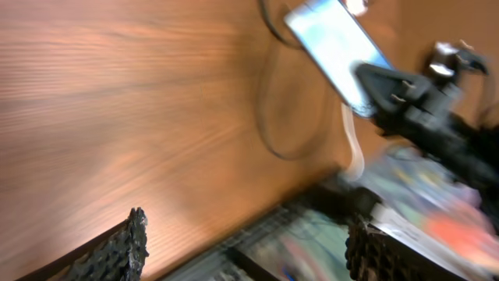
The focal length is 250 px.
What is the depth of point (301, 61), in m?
0.551
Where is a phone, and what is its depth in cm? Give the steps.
Position in the image: (337, 42)
Edge pixels: (322, 70), (368, 36)
Apparent span = √((368 − 322)² + (70 − 36)²) = 57 px
True span ≈ 7.6 cm
Distance from the camera = focal length × true span ÷ apparent span = 250 × 7.6 ÷ 57 = 33.3 cm
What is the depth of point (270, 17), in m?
0.475
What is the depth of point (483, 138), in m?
0.290
